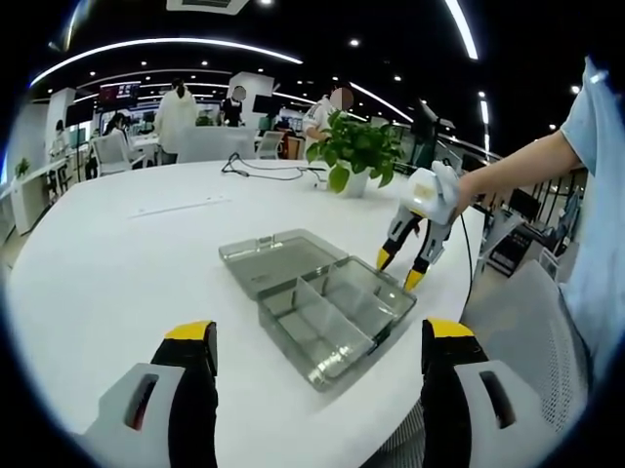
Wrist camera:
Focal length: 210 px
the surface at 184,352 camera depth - 67 mm
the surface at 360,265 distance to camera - 286 mm
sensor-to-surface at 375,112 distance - 4633 mm
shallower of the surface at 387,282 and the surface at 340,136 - the surface at 387,282
